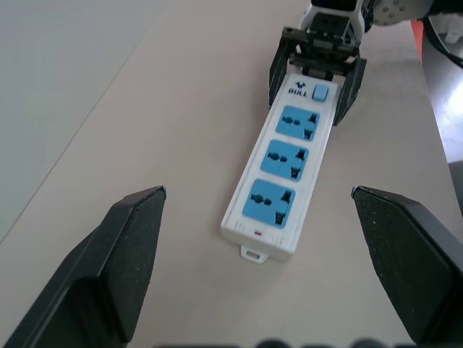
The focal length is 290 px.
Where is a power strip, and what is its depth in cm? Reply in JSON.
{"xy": [265, 213], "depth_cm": 21.3}
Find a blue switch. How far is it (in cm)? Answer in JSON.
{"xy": [320, 92], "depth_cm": 26.5}
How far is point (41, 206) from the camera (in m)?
0.273
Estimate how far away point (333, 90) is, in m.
0.271
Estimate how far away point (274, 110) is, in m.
0.267
